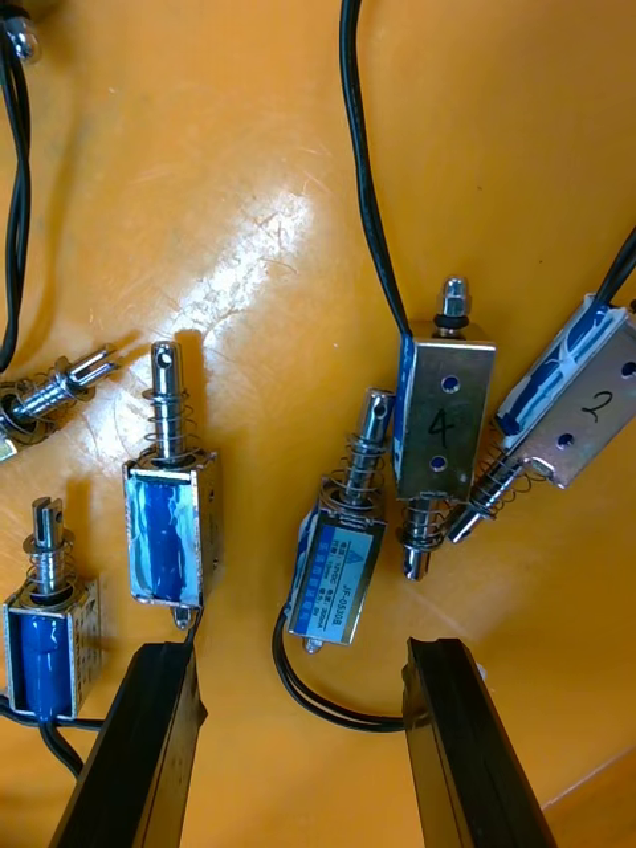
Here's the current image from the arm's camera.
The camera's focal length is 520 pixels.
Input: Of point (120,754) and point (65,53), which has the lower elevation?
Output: Point (65,53)
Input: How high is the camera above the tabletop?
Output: 100 mm
